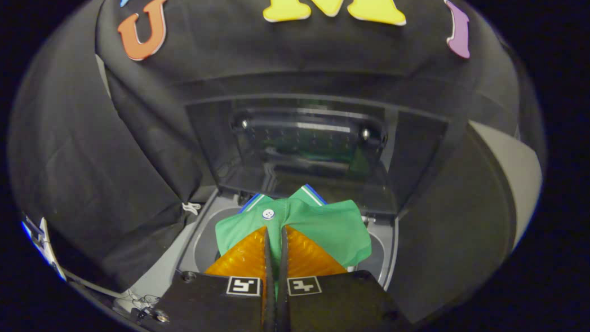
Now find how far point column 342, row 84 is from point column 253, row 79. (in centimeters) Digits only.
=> 26.2
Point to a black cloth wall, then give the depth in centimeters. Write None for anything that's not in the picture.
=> column 126, row 176, 64.2 cm
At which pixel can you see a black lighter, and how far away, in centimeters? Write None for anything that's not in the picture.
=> None
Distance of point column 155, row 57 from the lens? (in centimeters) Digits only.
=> 39.3
